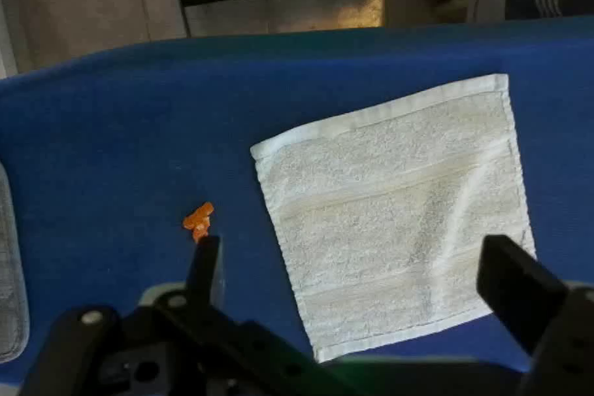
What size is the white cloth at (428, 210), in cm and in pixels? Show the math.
Physical span ≈ 23.1 cm
Edge pixels: (282, 253), (523, 184)
Apparent span = sqrt((523 - 282)^2 + (253 - 184)^2) = 251 px
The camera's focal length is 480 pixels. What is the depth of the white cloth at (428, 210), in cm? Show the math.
Depth = focal length * physical span / apparent span = 480 * 23.1 / 251 = 44.2 cm
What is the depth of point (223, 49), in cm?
40.5
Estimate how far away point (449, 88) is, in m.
0.419
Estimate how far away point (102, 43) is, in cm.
127.9
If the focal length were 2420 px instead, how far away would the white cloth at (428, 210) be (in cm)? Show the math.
Depth = focal length * physical span / apparent span = 2420 * 23.1 / 251 = 222.7 cm
